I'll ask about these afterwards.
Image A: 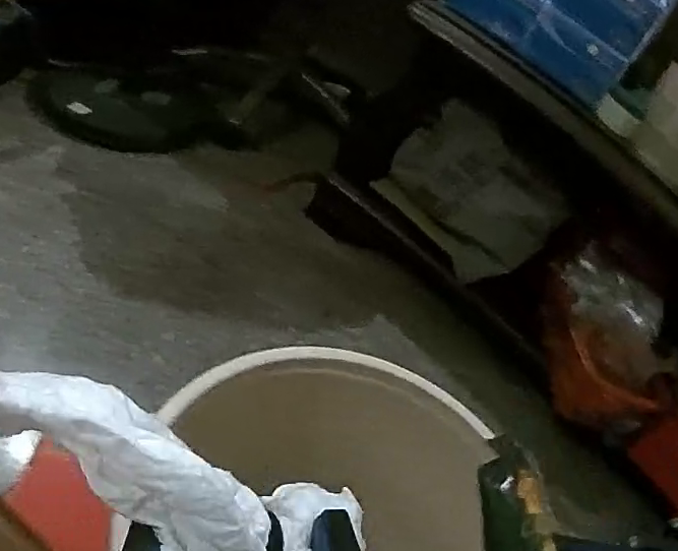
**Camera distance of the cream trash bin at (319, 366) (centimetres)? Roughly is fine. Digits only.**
38

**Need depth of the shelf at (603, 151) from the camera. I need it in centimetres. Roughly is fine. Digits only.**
79

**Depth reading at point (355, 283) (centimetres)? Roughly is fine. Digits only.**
105

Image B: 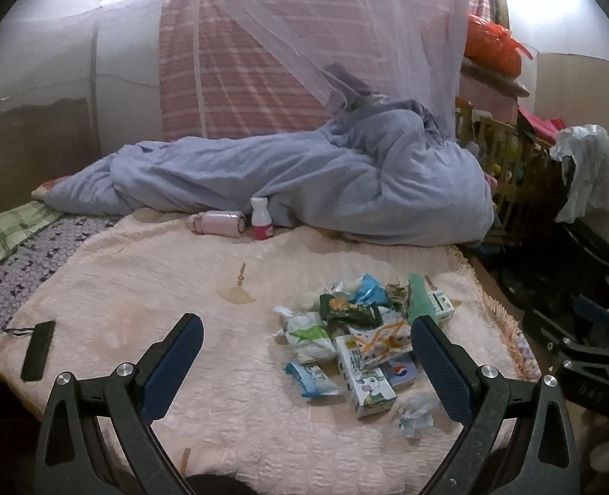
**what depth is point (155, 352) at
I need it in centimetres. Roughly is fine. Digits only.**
8

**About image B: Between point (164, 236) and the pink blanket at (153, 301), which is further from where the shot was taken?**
point (164, 236)

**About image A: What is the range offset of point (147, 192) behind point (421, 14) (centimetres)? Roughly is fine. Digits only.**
14

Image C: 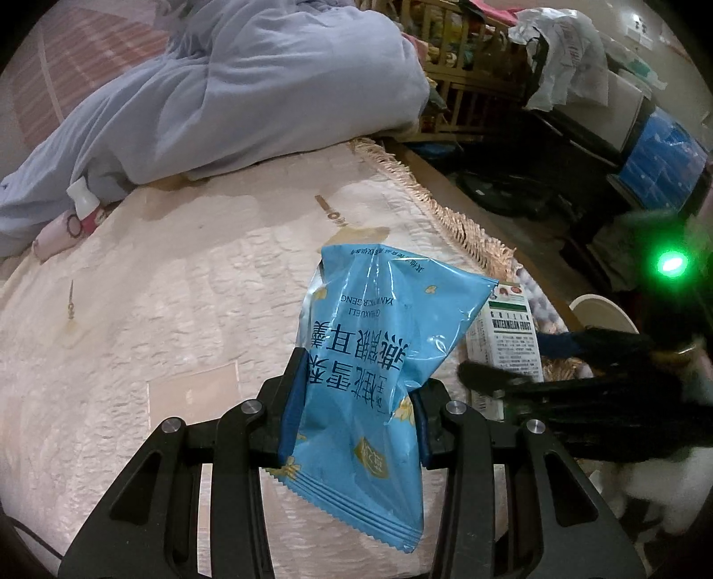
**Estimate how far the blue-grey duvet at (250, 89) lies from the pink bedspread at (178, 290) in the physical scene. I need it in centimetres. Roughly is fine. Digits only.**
23

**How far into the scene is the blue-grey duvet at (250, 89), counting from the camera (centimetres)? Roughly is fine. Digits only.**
22

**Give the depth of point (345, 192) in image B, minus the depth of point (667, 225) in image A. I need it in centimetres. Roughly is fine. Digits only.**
-25

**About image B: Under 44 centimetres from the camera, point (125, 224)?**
nope

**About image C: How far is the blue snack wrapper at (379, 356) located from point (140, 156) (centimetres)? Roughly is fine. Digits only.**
40

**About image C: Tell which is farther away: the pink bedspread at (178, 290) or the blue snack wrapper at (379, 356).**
pink bedspread

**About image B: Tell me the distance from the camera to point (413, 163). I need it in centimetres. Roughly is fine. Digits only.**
48

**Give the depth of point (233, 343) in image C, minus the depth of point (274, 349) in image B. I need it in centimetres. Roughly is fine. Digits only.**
-15

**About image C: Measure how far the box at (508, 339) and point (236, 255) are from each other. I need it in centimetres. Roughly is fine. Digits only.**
26

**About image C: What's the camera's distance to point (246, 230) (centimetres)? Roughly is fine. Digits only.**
28

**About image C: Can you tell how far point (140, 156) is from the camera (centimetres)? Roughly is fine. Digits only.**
26

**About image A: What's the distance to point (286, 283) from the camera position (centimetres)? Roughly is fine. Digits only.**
98

